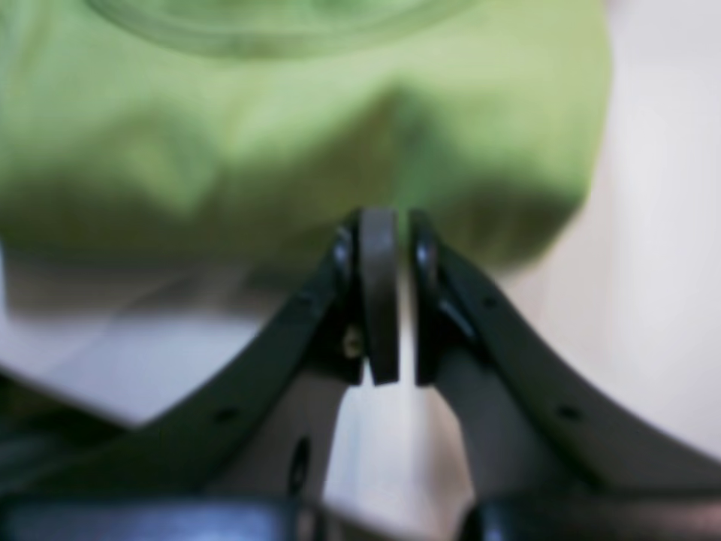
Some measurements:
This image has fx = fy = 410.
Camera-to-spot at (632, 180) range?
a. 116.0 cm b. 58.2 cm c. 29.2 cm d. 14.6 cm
d. 14.6 cm

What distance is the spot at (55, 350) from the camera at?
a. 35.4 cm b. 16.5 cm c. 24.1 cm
b. 16.5 cm

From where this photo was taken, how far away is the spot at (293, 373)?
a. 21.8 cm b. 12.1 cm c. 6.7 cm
c. 6.7 cm

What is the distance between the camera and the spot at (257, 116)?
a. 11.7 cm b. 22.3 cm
a. 11.7 cm

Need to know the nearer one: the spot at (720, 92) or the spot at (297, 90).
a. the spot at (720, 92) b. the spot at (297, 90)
b. the spot at (297, 90)

